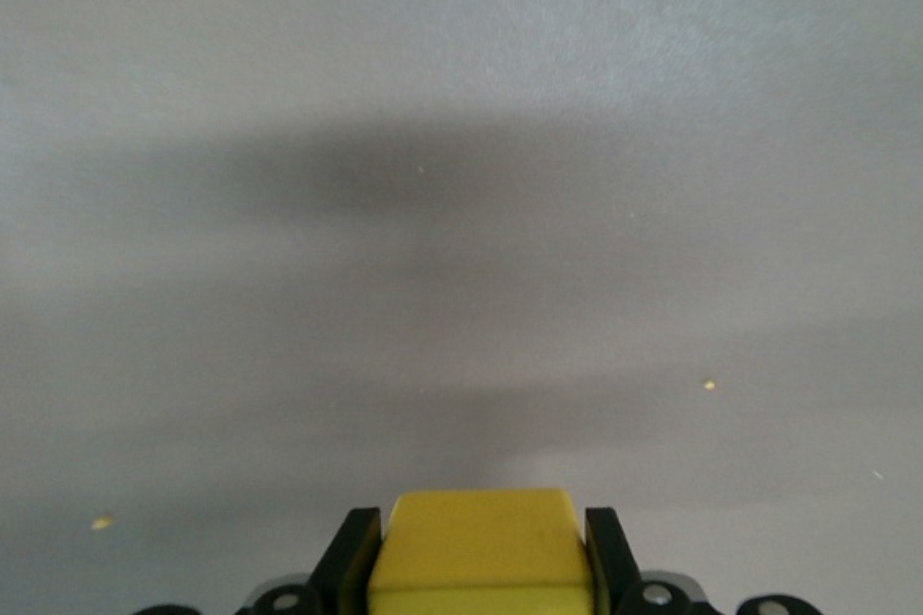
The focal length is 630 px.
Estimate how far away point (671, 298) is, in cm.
22.7
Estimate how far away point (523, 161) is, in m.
0.211
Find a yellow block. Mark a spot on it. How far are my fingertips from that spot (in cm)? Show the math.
Where the fingertips would meet: pixel (483, 537), depth ≈ 16.4 cm
Yellow block: pixel (479, 583), depth ≈ 13.6 cm
Ahead = object depth - fingertip depth = 13.6 - 16.4 = -2.8 cm
Right of the fingertips ≈ 0.1 cm
Down from the fingertips ≈ 0.0 cm
Total distance = √(ahead² + right² + down²) = √((-2.8)² + 0.1² + 0.0²) = 2.8 cm
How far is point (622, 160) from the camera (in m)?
0.211
